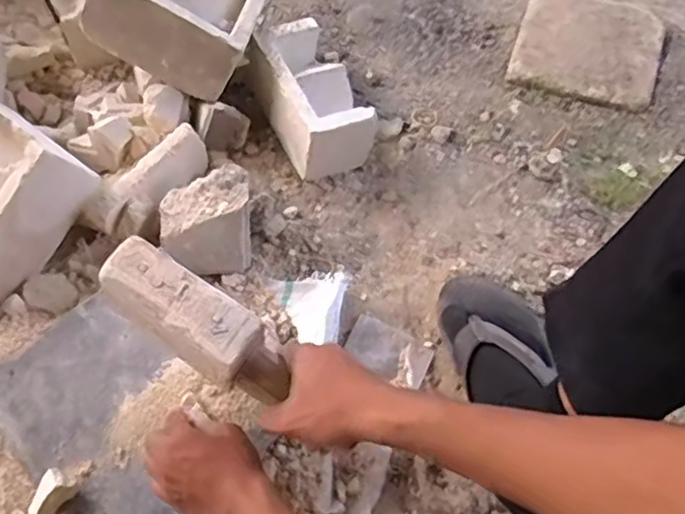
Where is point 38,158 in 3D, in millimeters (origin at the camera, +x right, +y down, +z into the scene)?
(-327, -106, 664)

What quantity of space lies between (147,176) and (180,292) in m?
0.297

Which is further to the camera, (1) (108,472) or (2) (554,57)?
(2) (554,57)

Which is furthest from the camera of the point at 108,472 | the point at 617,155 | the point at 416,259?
the point at 617,155

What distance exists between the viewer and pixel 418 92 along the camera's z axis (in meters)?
0.974

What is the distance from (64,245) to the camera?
0.799 meters

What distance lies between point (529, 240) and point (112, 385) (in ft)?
1.800

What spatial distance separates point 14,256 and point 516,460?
578mm

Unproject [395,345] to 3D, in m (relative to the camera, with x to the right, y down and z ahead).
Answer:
(0.061, 0.104, 0.761)

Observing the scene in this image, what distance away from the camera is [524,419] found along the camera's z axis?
0.433 meters

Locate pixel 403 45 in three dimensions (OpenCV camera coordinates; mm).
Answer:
(96, -338, 1035)

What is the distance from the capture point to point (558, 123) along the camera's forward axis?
0.951 meters

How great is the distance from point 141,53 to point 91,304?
0.344m

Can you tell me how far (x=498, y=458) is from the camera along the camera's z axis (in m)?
0.428

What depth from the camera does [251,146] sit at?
910 mm

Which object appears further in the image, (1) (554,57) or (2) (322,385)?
(1) (554,57)

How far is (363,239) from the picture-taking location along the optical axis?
0.844 m

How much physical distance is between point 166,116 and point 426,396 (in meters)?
0.549

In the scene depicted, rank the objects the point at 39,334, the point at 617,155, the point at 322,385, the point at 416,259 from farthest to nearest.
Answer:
the point at 617,155
the point at 416,259
the point at 39,334
the point at 322,385

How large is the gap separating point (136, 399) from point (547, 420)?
1.304ft

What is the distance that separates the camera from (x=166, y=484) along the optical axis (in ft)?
1.751

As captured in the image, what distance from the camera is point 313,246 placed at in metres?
0.824

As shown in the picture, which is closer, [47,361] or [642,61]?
[47,361]
